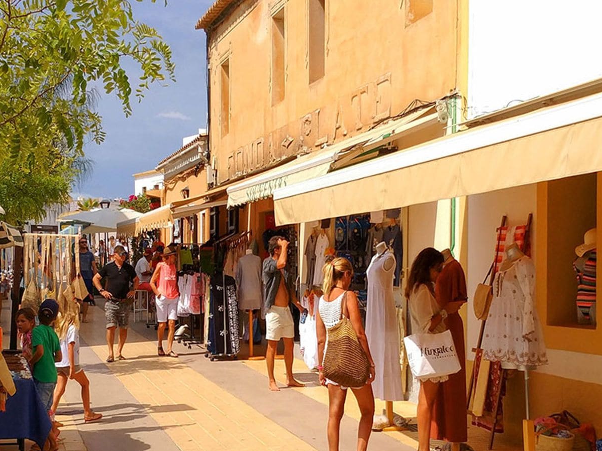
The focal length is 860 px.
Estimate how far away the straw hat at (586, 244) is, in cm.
739.8
